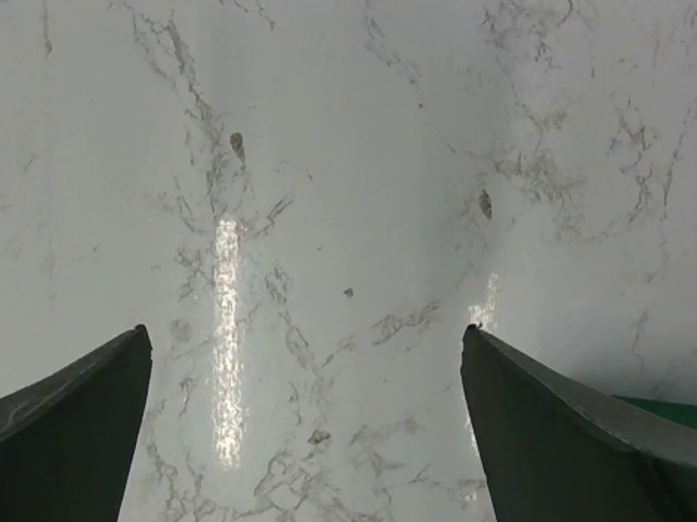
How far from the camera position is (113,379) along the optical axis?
12.0cm

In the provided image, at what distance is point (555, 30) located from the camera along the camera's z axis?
271 millimetres

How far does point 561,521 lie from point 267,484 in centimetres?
25.6

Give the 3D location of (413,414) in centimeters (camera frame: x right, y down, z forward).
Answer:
(3.4, 8.0, 30.4)

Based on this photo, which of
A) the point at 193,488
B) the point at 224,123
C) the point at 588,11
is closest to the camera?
the point at 588,11

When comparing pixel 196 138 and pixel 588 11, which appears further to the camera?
pixel 196 138

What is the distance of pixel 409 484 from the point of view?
0.309 m

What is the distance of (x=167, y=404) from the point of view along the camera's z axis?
0.323 meters

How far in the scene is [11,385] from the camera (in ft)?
1.104

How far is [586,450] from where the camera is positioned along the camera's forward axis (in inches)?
3.33

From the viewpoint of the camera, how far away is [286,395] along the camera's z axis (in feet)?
1.025

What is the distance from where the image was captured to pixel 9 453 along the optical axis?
78 millimetres

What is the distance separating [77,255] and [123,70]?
4.17 inches

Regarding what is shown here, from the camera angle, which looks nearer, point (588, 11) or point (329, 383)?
point (588, 11)

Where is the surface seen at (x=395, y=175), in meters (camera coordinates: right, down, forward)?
(0.023, -0.042, 0.289)

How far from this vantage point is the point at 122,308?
12.58 inches

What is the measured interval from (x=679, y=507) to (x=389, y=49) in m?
0.253

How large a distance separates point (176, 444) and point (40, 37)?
0.240 m

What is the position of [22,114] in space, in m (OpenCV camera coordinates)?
(-0.183, -0.083, 0.313)

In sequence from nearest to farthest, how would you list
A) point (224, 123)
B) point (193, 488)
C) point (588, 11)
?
point (588, 11), point (224, 123), point (193, 488)

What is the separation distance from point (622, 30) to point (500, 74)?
5.5 cm

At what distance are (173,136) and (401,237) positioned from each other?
0.431ft

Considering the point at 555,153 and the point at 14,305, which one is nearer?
the point at 555,153
